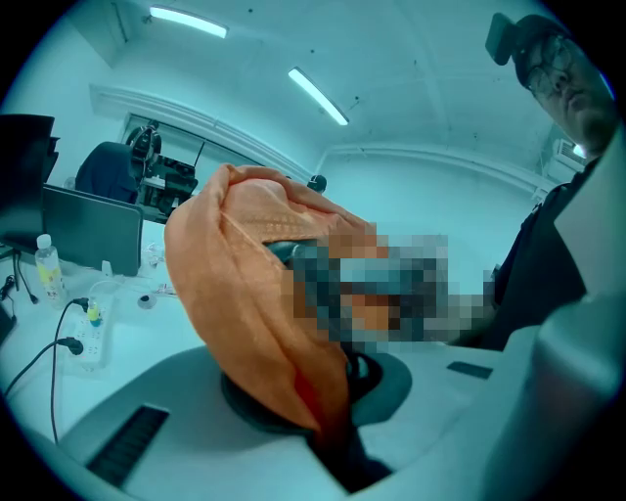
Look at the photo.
### Find how much deeper the spot at pixel x=360, y=127 is than the spot at pixel x=432, y=207 in this image. Reply in plain English.
It's 0.56 meters farther away.

### Can you estimate how far the spot at pixel x=380, y=140 is from the spot at pixel x=241, y=150? Reply in plain English.
Best guess: 2.62 meters.

### the depth at the spot at pixel x=241, y=150? Reply in plain English.
Somewhere near 2.37 meters.

### Estimate the distance that separates the spot at pixel x=290, y=133 and the spot at pixel x=360, y=127. Reply in plain English.
I'd say 1.30 meters.

### If I'm looking through this camera, how far away is the spot at pixel x=380, y=140? Reply in plain English.
About 2.17 meters from the camera.

### What depth would a depth sensor at the camera report for the spot at pixel x=307, y=122? Reply in plain English.
The spot at pixel x=307, y=122 sits about 2.29 meters away.

### what is distance between the spot at pixel x=307, y=122 and the spot at pixel x=332, y=189
Reply in plain English.
I get 1.41 meters.

